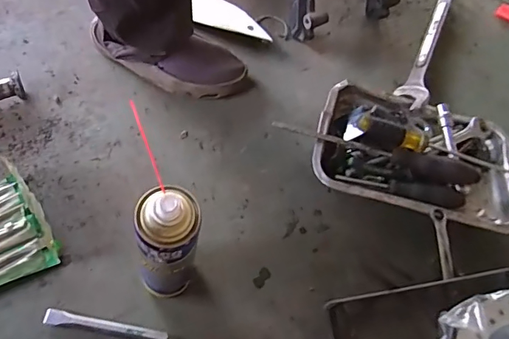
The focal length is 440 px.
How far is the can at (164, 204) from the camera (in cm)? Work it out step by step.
Edge pixels: (138, 114), (144, 284)
Physical size ≈ 19.0 cm
Size in the image = √((144 − 138)² + (284 − 114)²) = 170 px
Distance from the camera = focal length × physical size / size in the image = 440 × 19.0 / 170 = 49.2 cm
